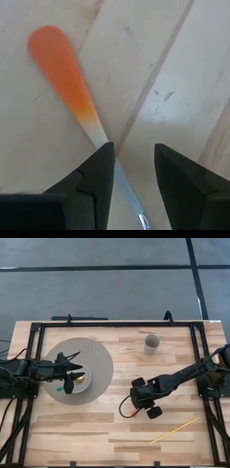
Q1. move needed by the fingertips to reach the orange handle near (60,70), gripper frame
(in cm) Format: JSON Count right and up and forward as positive.
A1. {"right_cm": -3.7, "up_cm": 4.1, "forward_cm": 0.8}

